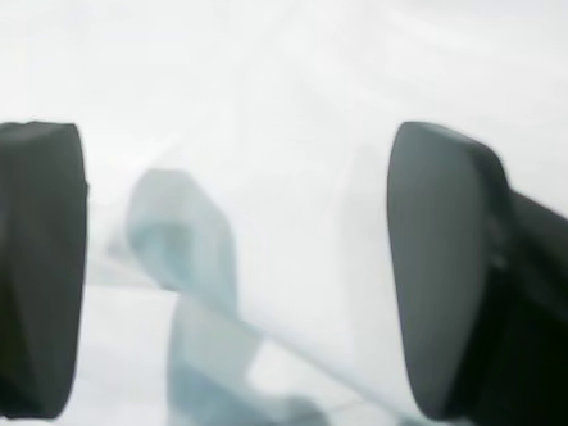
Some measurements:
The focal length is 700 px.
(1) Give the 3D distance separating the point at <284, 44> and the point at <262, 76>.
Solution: 0.3 inches
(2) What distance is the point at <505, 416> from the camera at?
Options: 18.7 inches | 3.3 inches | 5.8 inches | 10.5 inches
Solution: 3.3 inches
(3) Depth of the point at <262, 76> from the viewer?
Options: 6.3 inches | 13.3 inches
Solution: 6.3 inches
